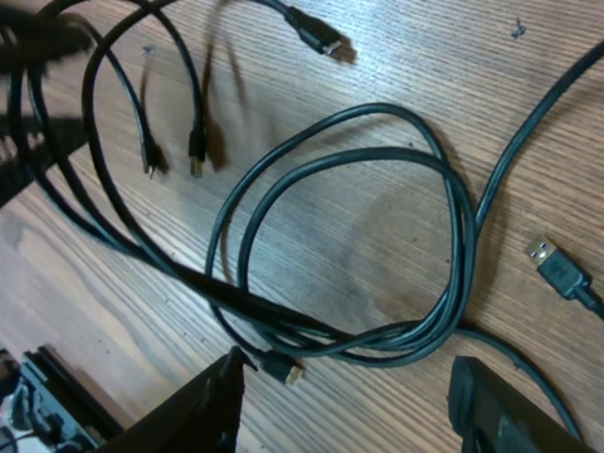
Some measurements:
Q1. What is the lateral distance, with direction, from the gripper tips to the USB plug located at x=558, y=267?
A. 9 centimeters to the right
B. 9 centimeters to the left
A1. A. 9 centimeters to the right

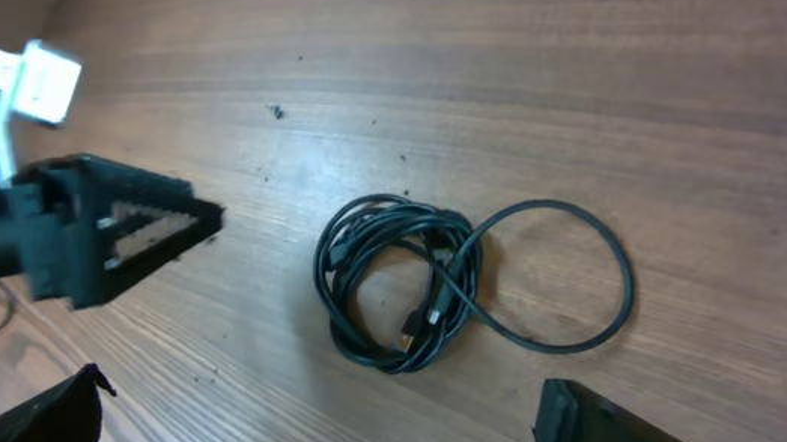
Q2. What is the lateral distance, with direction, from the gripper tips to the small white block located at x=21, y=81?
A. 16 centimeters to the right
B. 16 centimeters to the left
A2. B. 16 centimeters to the left

